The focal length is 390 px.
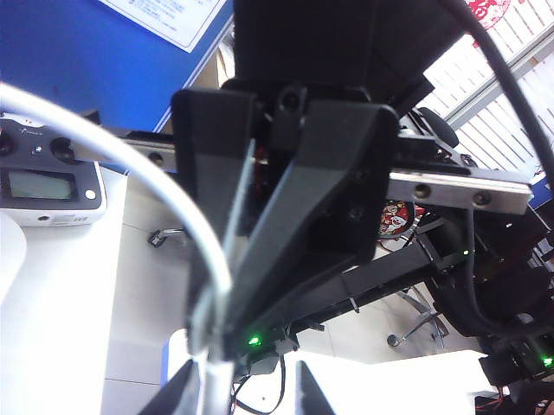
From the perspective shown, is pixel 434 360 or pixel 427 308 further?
pixel 427 308

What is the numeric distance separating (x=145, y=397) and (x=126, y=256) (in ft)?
1.684

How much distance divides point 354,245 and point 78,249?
19.19 inches

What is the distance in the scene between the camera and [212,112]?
0.133 m

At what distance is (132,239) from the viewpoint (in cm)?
155.9

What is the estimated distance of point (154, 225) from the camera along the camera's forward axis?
168.4 cm

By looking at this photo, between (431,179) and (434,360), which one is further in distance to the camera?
(434,360)

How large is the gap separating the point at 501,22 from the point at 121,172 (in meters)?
1.815

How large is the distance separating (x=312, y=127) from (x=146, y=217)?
166.3 cm

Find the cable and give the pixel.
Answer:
(148, 181)

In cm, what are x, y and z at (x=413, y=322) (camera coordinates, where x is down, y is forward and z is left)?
(77.3, 268.4, -87.6)

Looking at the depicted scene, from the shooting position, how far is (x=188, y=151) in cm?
13.6

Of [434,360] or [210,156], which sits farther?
[434,360]

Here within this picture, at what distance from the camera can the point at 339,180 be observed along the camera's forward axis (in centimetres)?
12.2

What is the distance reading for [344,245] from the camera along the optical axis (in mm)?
147

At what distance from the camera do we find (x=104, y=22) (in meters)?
0.477

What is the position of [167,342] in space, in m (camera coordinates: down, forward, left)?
(0.186, 0.545, 0.162)

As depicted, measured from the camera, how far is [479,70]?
2.078m
